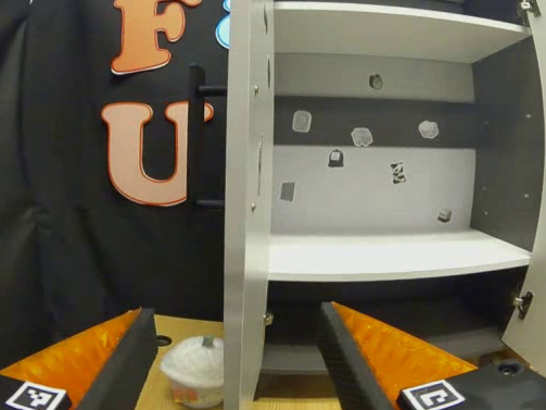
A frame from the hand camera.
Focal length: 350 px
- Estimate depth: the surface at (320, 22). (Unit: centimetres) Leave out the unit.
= 52.3
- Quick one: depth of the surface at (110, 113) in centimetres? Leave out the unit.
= 92.5
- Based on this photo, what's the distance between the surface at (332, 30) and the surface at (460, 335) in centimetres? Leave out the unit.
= 72.2
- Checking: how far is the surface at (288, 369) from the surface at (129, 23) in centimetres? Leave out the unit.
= 112.8
